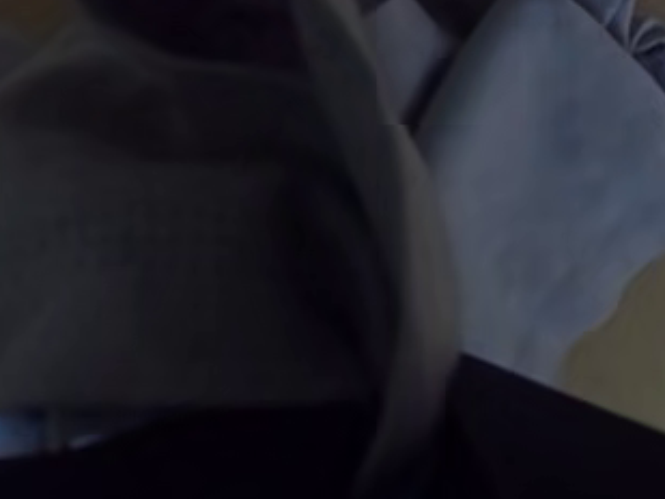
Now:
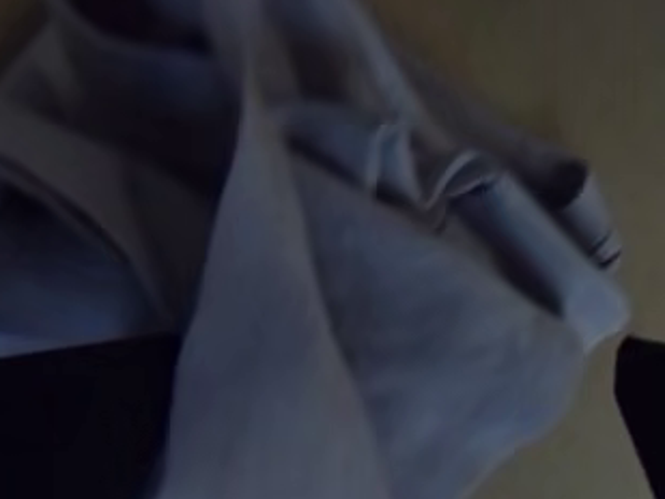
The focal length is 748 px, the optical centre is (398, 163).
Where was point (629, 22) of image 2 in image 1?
out of view
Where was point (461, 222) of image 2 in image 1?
[645, 71]
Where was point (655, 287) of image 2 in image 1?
out of view
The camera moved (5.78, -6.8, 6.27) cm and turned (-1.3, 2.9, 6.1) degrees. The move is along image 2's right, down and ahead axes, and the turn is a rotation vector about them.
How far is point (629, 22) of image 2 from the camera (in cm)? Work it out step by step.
Same point in image 1: out of view, so can't triangulate
Depth by eye ≈ 32.0 cm
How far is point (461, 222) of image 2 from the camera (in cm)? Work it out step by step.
Same point in image 1: (645, 71)
Lens distortion: too large to triangulate
Depth by eye ≈ 21.6 cm
